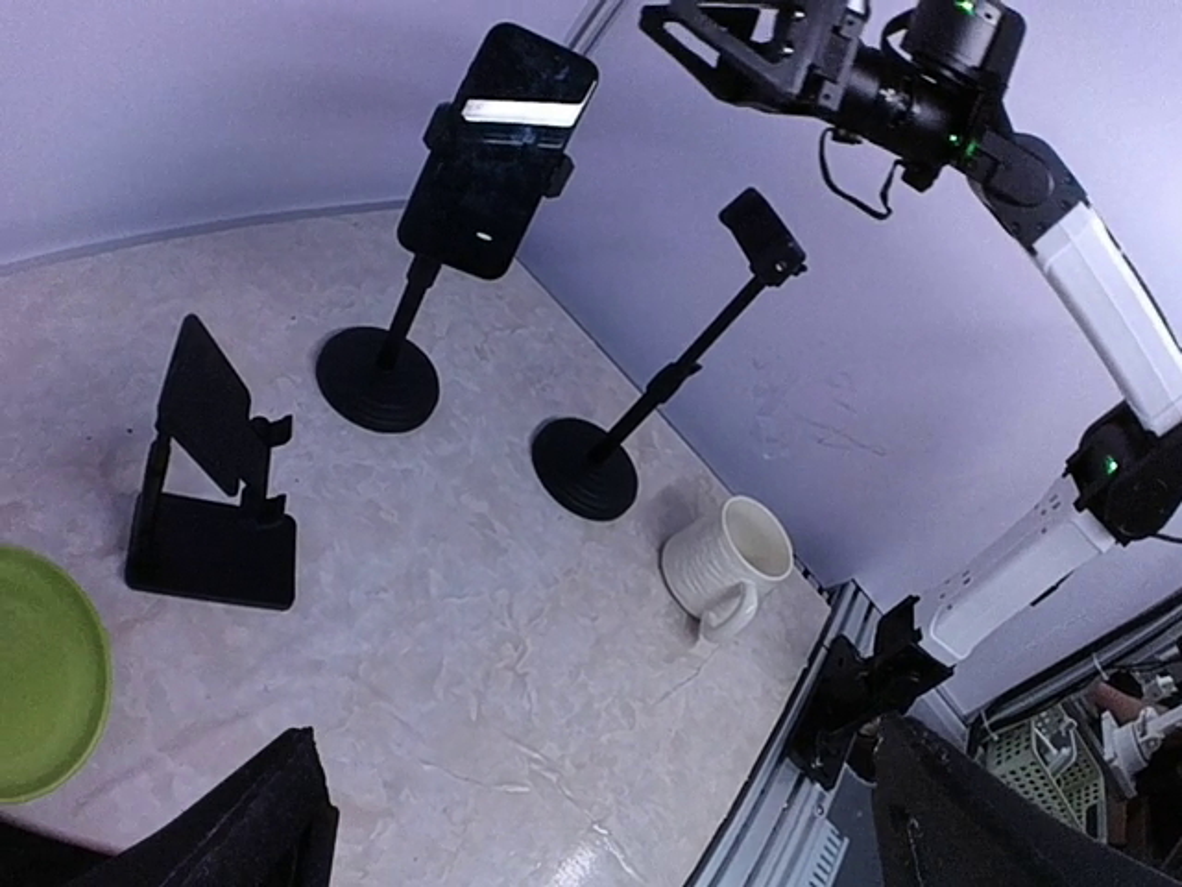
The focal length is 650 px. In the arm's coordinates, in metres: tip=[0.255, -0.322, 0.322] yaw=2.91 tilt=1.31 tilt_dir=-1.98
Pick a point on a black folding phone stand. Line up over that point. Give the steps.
Black folding phone stand: pixel (204, 549)
Going straight down, the gripper lands at: (292, 885)
Offset right in the picture ~ -0.105 m
Offset up in the picture ~ 0.187 m
Picture right, in the arm's axes = (cos(yaw), sin(yaw)) = (cos(2.91), sin(2.91)) = (-0.973, 0.230)
Picture up, in the arm's axes = (-sin(yaw), cos(yaw)) = (-0.230, -0.973)
Move = offset right * picture right + offset up * picture up = -0.105 * (-0.973, 0.230) + 0.187 * (-0.230, -0.973) = (0.059, -0.206) m
New position = tip + move = (0.255, -0.322) + (0.059, -0.206) = (0.314, -0.528) m
Distance to move = sqrt(0.059**2 + (-0.206)**2) = 0.214 m
Lined up already (within 0.02 m)? 0.214 >= 0.02, so no
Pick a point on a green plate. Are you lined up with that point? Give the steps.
Green plate: pixel (56, 651)
Going straight down, the gripper lands at: (292, 885)
Offset right in the picture ~ -0.168 m
Offset up in the picture ~ 0.084 m
Picture right, in the arm's axes = (cos(yaw), sin(yaw)) = (cos(2.91), sin(2.91)) = (-0.973, 0.230)
Picture up, in the arm's axes = (-sin(yaw), cos(yaw)) = (-0.230, -0.973)
Move = offset right * picture right + offset up * picture up = -0.168 * (-0.973, 0.230) + 0.084 * (-0.230, -0.973) = (0.144, -0.120) m
New position = tip + move = (0.255, -0.322) + (0.144, -0.120) = (0.399, -0.442) m
Distance to move = sqrt(0.144**2 + (-0.120)**2) = 0.187 m
Lined up (within 0.02 m)? 0.187 >= 0.02, so no
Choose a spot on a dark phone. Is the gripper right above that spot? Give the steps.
Dark phone: pixel (499, 139)
Going straight down, the gripper lands at: (292, 885)
Offset right in the picture ~ -0.038 m, after correcting for the viewing angle (in raw pixels, the point is right of the landing spot)
Offset up in the picture ~ 0.333 m
Picture right, in the arm's axes = (cos(yaw), sin(yaw)) = (cos(2.91), sin(2.91)) = (-0.973, 0.230)
Picture up, in the arm's axes = (-sin(yaw), cos(yaw)) = (-0.230, -0.973)
Move = offset right * picture right + offset up * picture up = -0.038 * (-0.973, 0.230) + 0.333 * (-0.230, -0.973) = (-0.040, -0.333) m
New position = tip + move = (0.255, -0.322) + (-0.040, -0.333) = (0.215, -0.655) m
Distance to move = sqrt((-0.040)**2 + (-0.333)**2) = 0.335 m
Lined up (within 0.02 m)? 0.335 >= 0.02, so no
